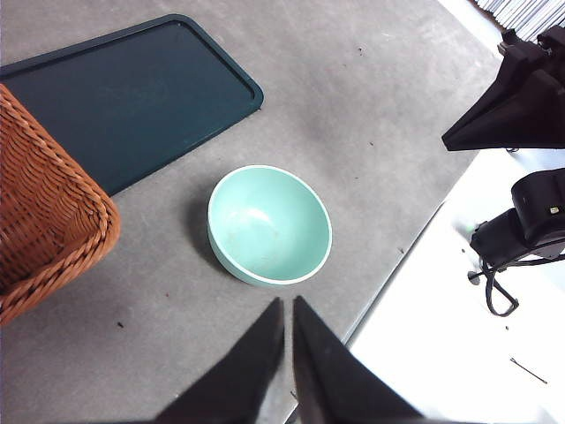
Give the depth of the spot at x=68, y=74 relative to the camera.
I'd say 0.408 m.
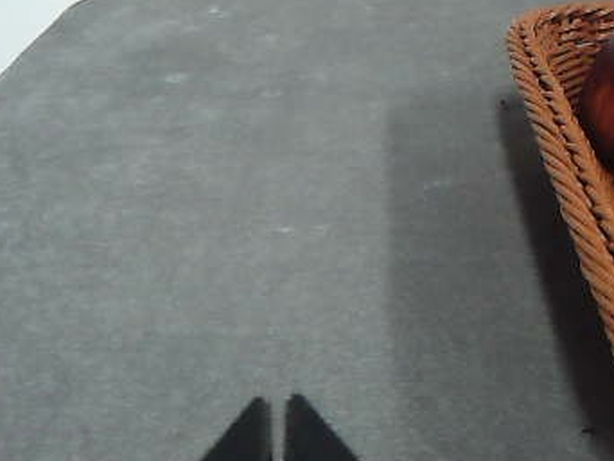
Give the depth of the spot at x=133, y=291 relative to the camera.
I'd say 0.348 m.
